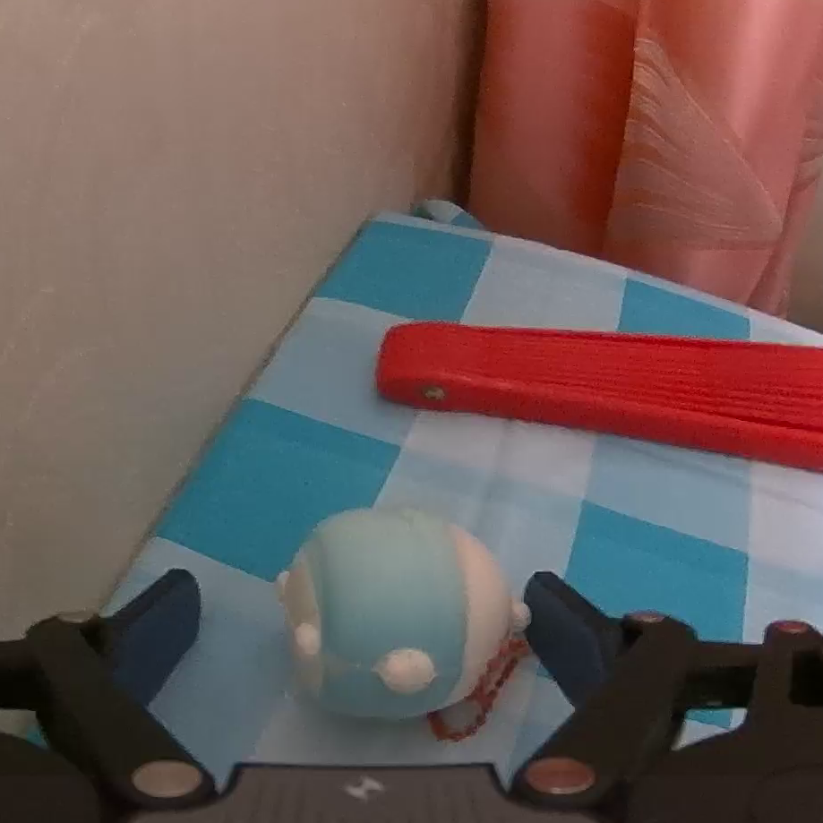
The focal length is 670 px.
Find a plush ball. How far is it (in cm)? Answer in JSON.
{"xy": [398, 608], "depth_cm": 11.8}
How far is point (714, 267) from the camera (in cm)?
30.0
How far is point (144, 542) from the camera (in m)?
0.179
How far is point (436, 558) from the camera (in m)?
0.124
